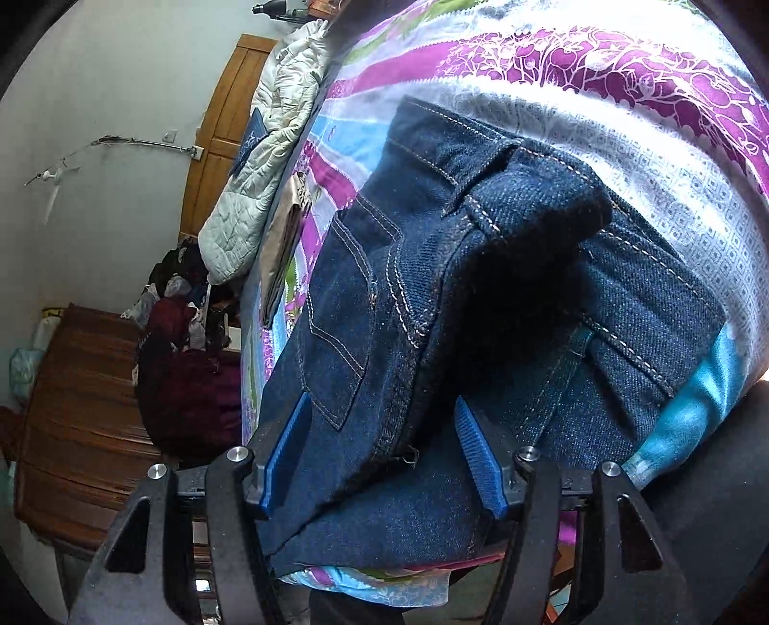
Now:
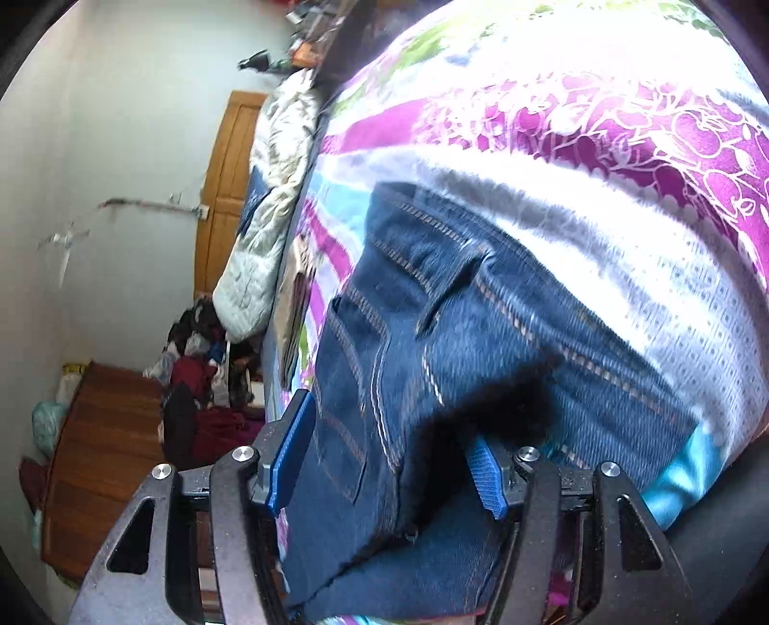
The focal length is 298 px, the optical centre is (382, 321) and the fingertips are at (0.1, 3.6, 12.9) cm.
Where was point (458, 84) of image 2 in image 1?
[491, 30]
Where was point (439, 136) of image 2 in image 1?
[469, 69]
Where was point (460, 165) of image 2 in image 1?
[487, 94]
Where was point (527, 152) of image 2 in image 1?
[557, 84]
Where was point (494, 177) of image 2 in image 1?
[526, 99]
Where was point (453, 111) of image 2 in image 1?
[486, 50]
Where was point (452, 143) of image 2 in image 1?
[481, 74]
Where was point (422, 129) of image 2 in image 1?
[450, 64]
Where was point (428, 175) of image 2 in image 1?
[453, 101]
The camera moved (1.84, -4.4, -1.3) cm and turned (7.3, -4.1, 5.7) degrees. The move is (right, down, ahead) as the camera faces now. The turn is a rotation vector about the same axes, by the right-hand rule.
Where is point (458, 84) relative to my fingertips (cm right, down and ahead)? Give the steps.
In image 1: (491, 30)
Lens distortion: too large to triangulate
Depth ≈ 19.1 cm
Right of the camera ≈ 6.6 cm
Down from the camera ≈ -20.7 cm
From the fingertips = (right, down, depth) − fingertips = (6.6, -20.7, 19.1) − (0.1, 3.6, 12.9) = (6.5, -24.3, 6.2) cm
Between the fingers? no
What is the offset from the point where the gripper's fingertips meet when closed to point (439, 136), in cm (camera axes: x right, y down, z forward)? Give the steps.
In image 1: (469, 69)
Lens distortion: too large to triangulate
Depth ≈ 21.7 cm
Right of the camera ≈ 4.9 cm
Down from the camera ≈ -15.9 cm
From the fingertips = (right, down, depth) − fingertips = (4.9, -15.9, 21.7) − (0.1, 3.6, 12.9) = (4.8, -19.5, 8.8) cm
Between the fingers? no
